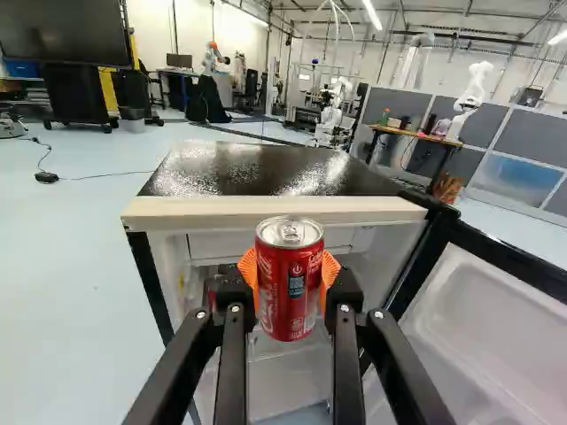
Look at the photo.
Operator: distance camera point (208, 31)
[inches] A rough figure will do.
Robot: The camera is 231 in from point (208, 31).
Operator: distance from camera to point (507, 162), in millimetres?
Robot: 2670 mm.
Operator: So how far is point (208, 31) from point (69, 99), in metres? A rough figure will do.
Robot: 4.74 m
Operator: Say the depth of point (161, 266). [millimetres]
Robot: The depth is 284 mm.
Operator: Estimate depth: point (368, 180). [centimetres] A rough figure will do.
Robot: Close to 46 cm.
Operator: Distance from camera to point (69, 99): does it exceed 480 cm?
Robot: no
